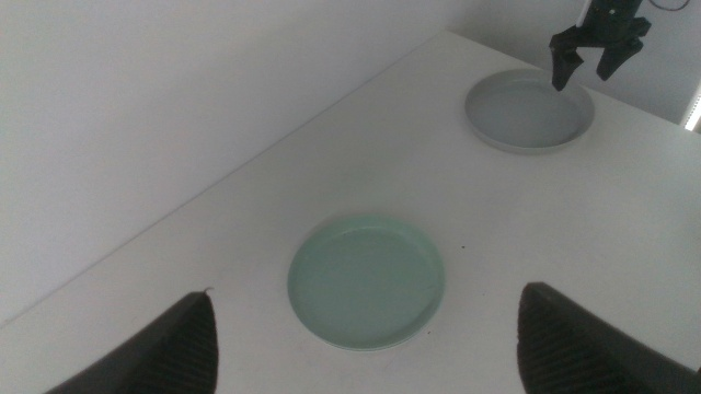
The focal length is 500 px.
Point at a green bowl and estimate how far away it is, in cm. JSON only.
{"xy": [367, 280], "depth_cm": 60.1}
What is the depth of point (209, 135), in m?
0.70
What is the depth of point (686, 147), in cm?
67.7
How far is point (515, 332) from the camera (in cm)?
53.8
